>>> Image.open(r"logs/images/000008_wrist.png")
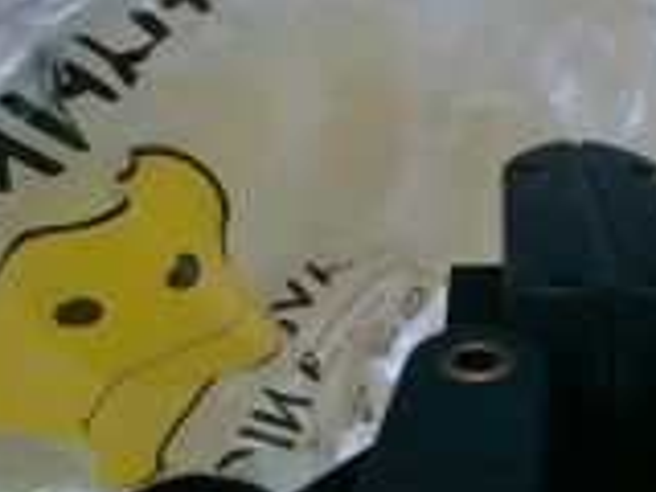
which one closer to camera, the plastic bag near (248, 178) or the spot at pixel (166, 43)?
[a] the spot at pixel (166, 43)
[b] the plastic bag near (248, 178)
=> [a] the spot at pixel (166, 43)
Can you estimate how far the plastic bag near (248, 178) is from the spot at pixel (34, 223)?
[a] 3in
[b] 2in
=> [b] 2in
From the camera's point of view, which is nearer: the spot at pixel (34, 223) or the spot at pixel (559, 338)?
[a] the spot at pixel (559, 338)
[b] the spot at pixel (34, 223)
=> [a] the spot at pixel (559, 338)
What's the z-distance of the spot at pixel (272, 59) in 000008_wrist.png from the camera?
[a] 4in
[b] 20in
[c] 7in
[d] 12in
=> [c] 7in
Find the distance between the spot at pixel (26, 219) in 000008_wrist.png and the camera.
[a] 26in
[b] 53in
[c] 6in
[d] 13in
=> [c] 6in
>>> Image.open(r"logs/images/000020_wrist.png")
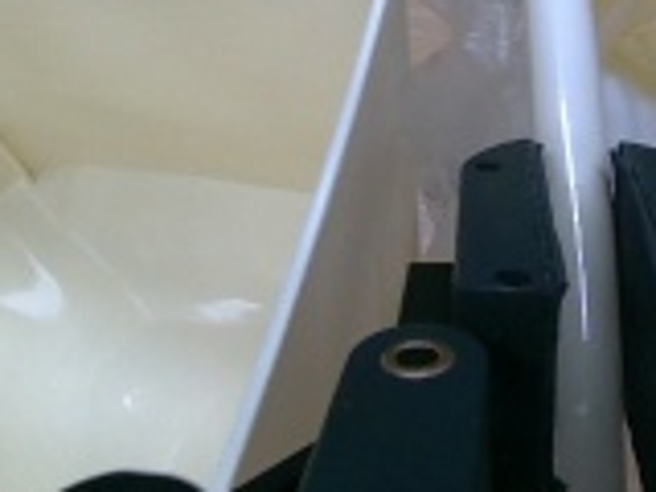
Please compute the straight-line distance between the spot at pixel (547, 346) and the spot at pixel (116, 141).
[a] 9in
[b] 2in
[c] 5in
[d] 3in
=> [a] 9in
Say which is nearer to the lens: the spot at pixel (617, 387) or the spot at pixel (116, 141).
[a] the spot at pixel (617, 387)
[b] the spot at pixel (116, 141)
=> [a] the spot at pixel (617, 387)
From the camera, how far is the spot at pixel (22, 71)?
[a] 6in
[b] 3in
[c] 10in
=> [c] 10in
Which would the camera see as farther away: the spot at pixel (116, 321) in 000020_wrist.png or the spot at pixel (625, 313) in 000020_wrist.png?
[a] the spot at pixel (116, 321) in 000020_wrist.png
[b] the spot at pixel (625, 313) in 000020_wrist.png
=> [a] the spot at pixel (116, 321) in 000020_wrist.png
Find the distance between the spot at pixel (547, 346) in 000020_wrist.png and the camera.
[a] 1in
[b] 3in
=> [b] 3in
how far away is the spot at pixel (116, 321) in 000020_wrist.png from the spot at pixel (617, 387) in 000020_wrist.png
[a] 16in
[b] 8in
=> [b] 8in
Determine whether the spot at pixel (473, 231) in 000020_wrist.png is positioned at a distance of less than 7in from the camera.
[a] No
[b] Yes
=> [b] Yes
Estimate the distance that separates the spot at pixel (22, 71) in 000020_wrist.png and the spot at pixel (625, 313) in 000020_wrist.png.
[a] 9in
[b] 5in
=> [a] 9in
